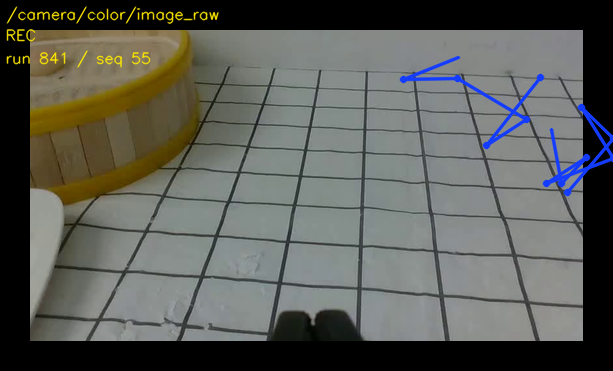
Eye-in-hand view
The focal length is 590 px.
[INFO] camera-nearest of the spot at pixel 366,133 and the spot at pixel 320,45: The spot at pixel 366,133.
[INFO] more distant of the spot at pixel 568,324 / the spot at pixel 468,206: The spot at pixel 468,206.
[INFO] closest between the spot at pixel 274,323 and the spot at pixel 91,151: The spot at pixel 274,323.
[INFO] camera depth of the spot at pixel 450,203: 400 millimeters.
